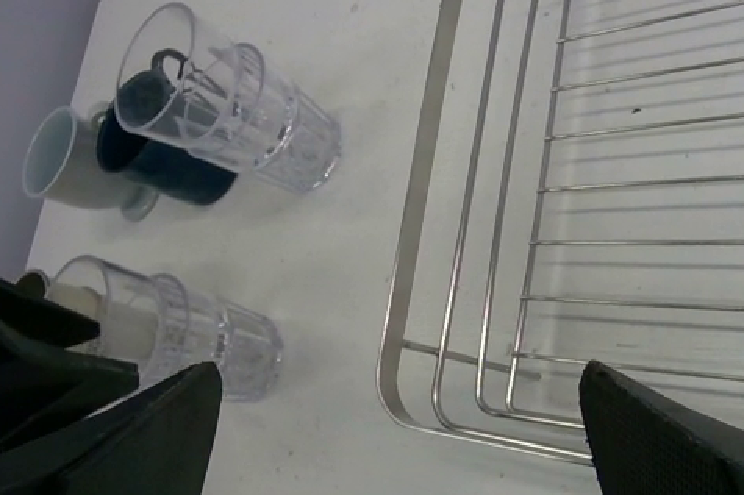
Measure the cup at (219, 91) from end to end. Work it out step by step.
Real size ≈ 15.1 cm
Edges: (126, 56), (339, 138)
Apparent size = √((339 - 126)² + (138 - 56)²) = 228 px
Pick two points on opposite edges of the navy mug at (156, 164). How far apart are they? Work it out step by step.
Real size ≈ 10.9 cm
Edges: (98, 133), (218, 198)
Apparent size = √((218 - 98)² + (198 - 133)²) = 136 px
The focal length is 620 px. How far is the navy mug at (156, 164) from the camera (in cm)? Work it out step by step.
Depth = focal length · real size / apparent size = 620 · 10.9 / 136 = 49.7 cm
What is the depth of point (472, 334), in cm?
35.6
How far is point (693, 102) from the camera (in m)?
0.315
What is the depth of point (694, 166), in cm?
30.6
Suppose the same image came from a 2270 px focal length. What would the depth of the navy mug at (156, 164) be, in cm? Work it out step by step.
Depth = focal length · real size / apparent size = 2270 · 10.9 / 136 = 181.9 cm
